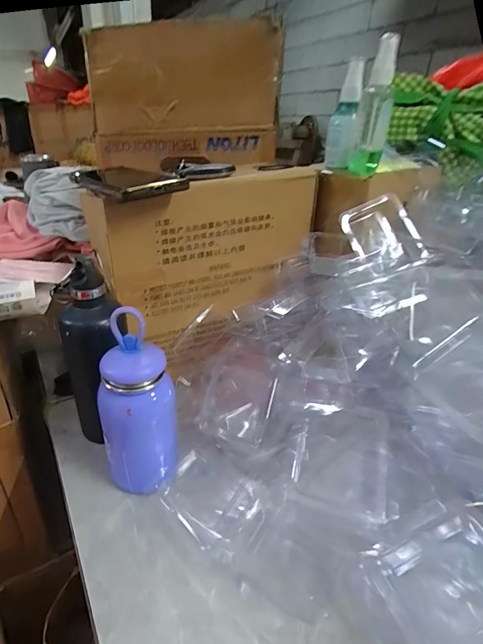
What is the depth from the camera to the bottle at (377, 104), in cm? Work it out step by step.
Edge pixels: (390, 32), (361, 177)
True span across the line of sight ≈ 17.2 cm
Span in pixels = √((390 - 361)² + (177 - 32)²) = 148 px
Focal length ≈ 380 px
Distance = focal length × true span / span in pixels = 380 × 17.2 / 148 = 44.2 cm
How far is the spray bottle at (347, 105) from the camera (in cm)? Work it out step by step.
Edge pixels: (356, 56), (331, 168)
True span across the line of sight ≈ 14.4 cm
Span in pixels = √((356 - 331)² + (168 - 56)²) = 115 px
Distance = focal length × true span / span in pixels = 380 × 14.4 / 115 = 47.6 cm
